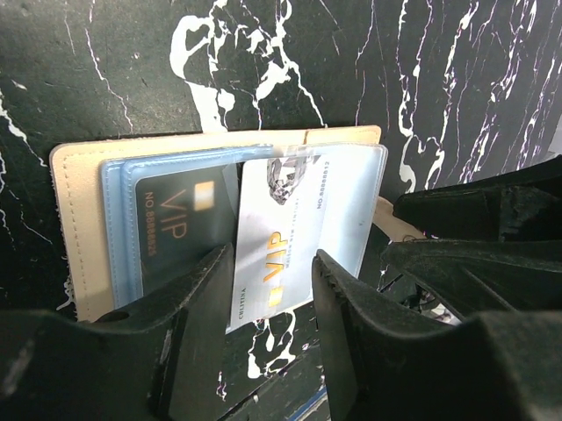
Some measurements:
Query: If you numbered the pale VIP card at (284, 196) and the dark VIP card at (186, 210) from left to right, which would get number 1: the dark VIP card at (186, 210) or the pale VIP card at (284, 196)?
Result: the dark VIP card
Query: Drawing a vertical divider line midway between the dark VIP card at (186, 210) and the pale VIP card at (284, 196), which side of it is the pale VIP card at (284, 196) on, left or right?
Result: right
